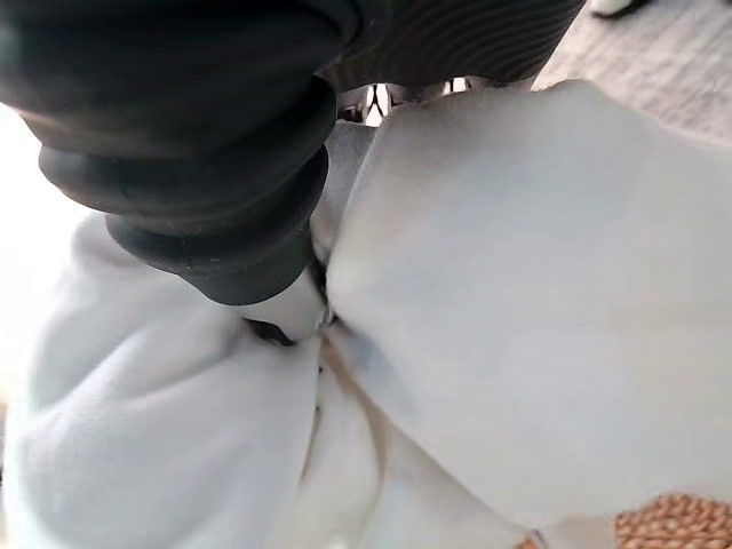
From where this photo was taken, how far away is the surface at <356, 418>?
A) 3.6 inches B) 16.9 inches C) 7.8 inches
A
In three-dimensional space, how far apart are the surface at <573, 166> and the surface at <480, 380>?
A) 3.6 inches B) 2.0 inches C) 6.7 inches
B
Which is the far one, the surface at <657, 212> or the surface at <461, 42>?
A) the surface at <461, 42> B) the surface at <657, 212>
A
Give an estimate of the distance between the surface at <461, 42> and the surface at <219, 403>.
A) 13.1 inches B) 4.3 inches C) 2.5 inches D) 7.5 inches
B
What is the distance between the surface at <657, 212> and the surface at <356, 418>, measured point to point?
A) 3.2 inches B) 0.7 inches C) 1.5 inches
A
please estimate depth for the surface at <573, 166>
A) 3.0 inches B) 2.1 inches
A
